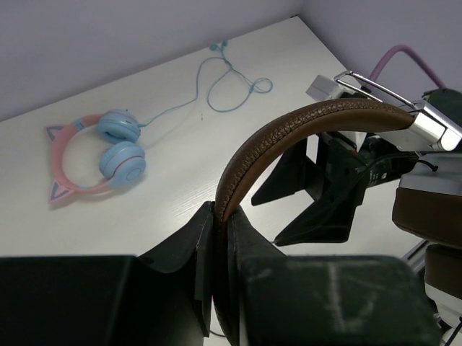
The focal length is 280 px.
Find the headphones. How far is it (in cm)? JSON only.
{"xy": [123, 163], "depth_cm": 52.1}
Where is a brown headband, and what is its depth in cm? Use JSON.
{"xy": [349, 114], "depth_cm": 12.4}
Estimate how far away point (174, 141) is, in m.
0.63
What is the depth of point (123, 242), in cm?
53.5
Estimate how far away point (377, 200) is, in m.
0.65
